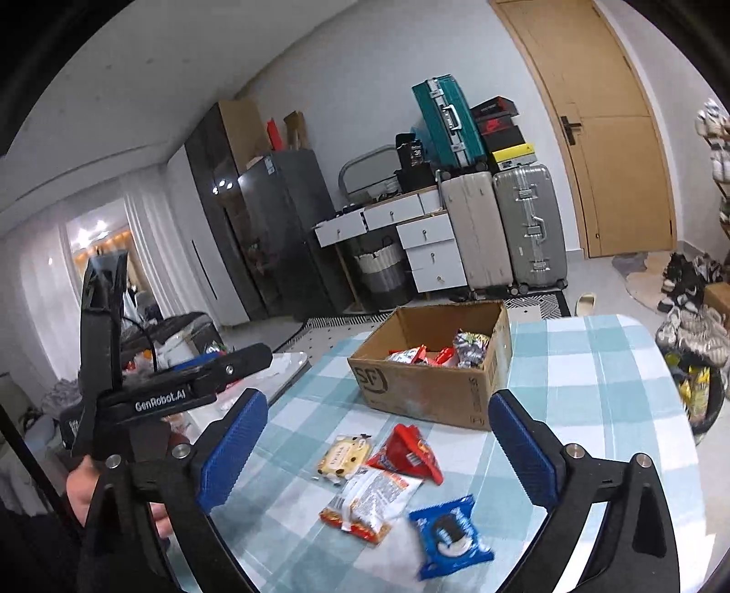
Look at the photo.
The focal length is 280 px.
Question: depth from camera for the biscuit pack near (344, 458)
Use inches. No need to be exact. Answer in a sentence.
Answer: In this image, the depth of the biscuit pack near (344, 458) is roughly 14 inches.

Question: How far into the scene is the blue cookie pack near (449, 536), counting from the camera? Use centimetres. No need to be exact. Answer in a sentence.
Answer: The blue cookie pack near (449, 536) sits 20 centimetres from the camera.

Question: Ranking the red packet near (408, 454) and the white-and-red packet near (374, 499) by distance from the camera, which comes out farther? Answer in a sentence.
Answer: In this photo, of the red packet near (408, 454) and the white-and-red packet near (374, 499), the more distant one is the red packet.

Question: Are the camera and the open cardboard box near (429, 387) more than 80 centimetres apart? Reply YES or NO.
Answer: NO

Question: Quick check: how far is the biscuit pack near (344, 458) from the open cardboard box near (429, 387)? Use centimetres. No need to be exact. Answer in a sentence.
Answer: distance from the biscuit pack near (344, 458) to the open cardboard box near (429, 387) is roughly 16 centimetres

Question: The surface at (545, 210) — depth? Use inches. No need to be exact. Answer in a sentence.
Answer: Seen from the camera, the surface at (545, 210) lies at a depth of 56 inches.

